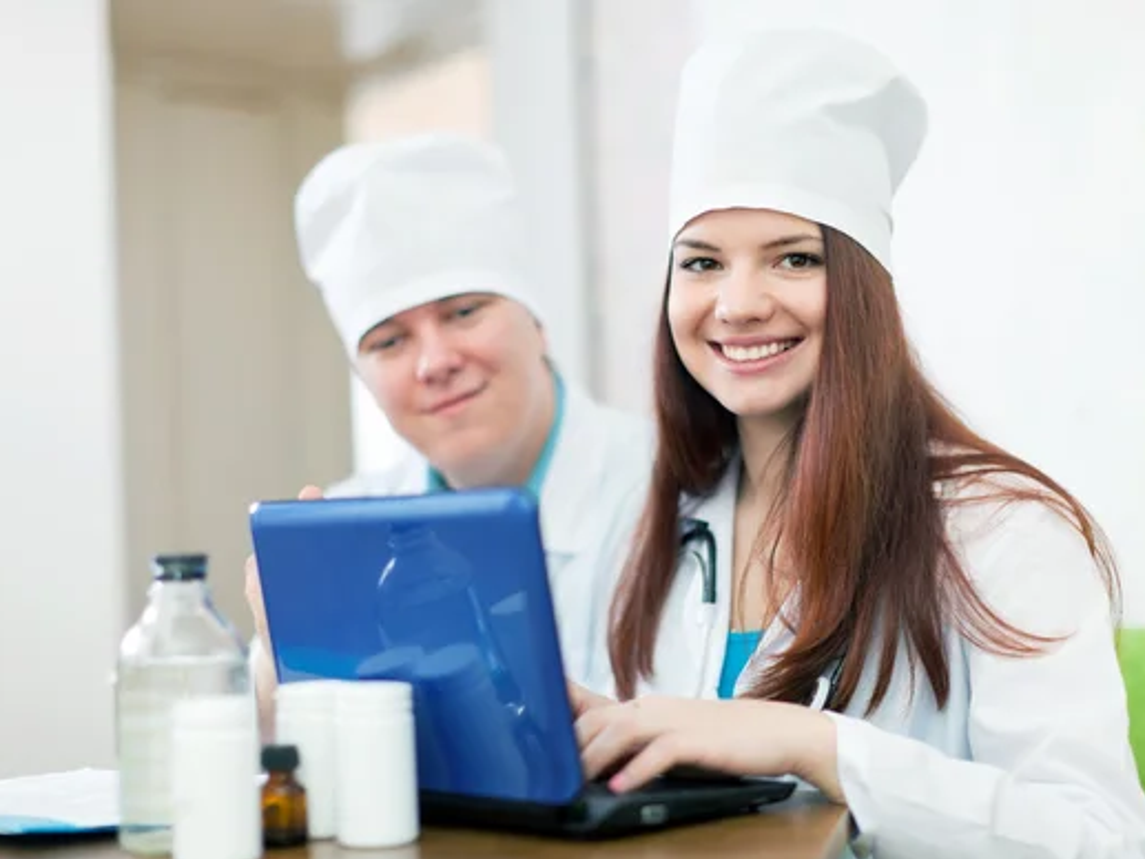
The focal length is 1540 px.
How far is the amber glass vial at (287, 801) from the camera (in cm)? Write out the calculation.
Endpoints: (281, 744), (286, 847)
Actual size ≈ 7.1 cm
Apparent size = √((286 - 281)² + (847 - 744)²) = 103 px
Distance from the camera = focal length · actual size / apparent size = 1540 · 7.1 / 103 = 106.2 cm
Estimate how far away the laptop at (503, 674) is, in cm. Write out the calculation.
Endpoints: (254, 507), (789, 796)
Actual size ≈ 42.0 cm
Apparent size = √((789 - 254)² + (796 - 507)²) = 608 px
Distance from the camera = focal length · actual size / apparent size = 1540 · 42.0 / 608 = 106.4 cm
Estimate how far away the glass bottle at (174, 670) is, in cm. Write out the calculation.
Endpoints: (170, 553), (170, 852)
Actual size ≈ 20.8 cm
Apparent size = 852 - 553 = 299 px
Distance from the camera = focal length · actual size / apparent size = 1540 · 20.8 / 299 = 107.1 cm
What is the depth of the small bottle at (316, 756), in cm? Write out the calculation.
Endpoints: (312, 680), (310, 838)
Actual size ≈ 11.0 cm
Apparent size = √((312 - 310)² + (838 - 680)²) = 158 px
Distance from the camera = focal length · actual size / apparent size = 1540 · 11.0 / 158 = 107.2 cm
